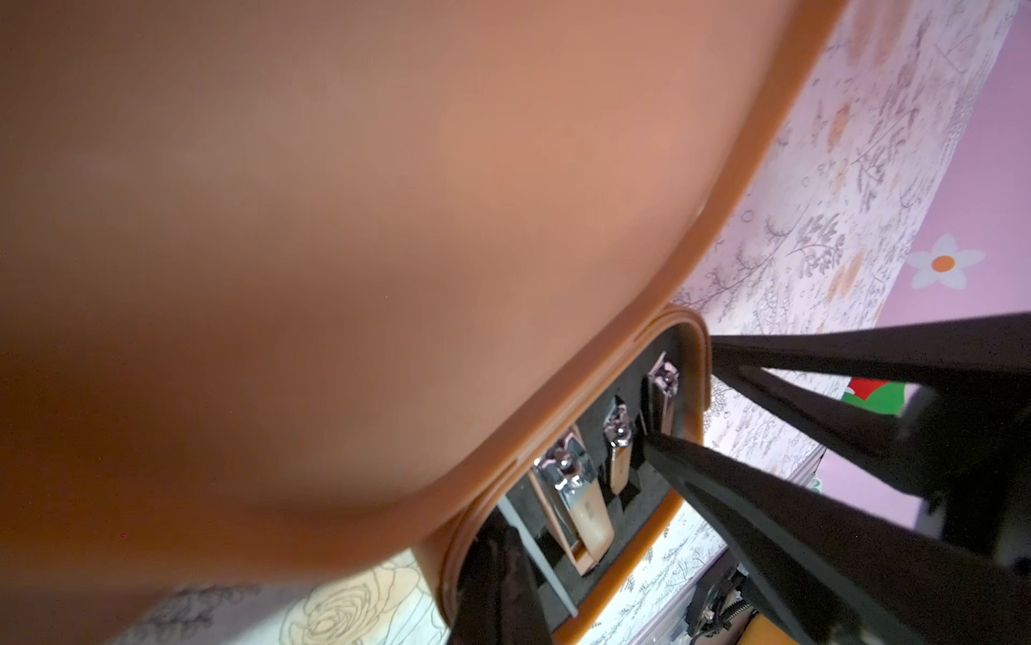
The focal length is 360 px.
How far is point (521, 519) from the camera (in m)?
0.098
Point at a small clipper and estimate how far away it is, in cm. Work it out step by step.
Location: (617, 428)
Opposite edges: (616, 396), (620, 491)
Span in the image = sqrt((620 - 616)^2 + (491 - 396)^2) = 95 px
Real span: about 3.3 cm
Distance from the camera = focal length * real span / span in the image = 360 * 3.3 / 95 = 12.5 cm
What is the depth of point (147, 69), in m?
0.040
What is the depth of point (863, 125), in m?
0.187
